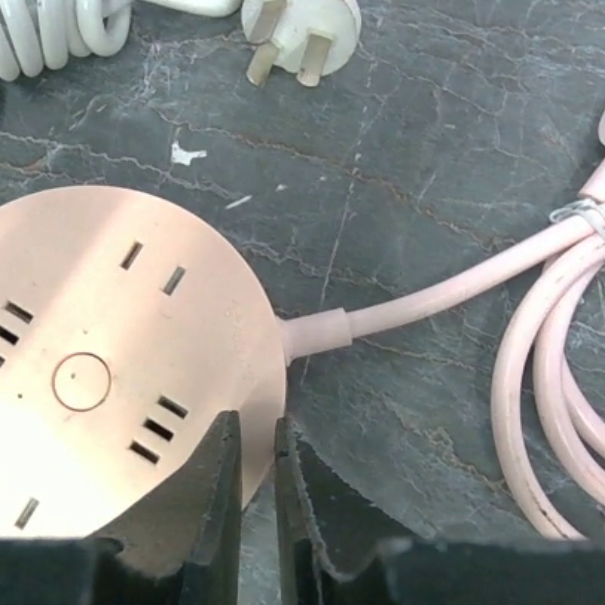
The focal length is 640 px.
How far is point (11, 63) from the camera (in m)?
0.182
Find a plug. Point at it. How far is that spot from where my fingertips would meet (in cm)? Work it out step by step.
Where the fingertips would meet: pixel (258, 425), depth ≈ 15.0 cm
Plug: pixel (302, 27), depth ≈ 17.6 cm
Forward = object depth - fingertip depth = 17.6 - 15.0 = 2.6 cm
Right of the fingertips ≈ 1.2 cm
Down from the fingertips ≈ -10.6 cm
Distance = √(forward² + right² + down²) = √(2.6² + 1.2² + (-10.6)²) = 11.0 cm
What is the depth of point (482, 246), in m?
0.186
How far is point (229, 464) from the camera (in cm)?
12.1
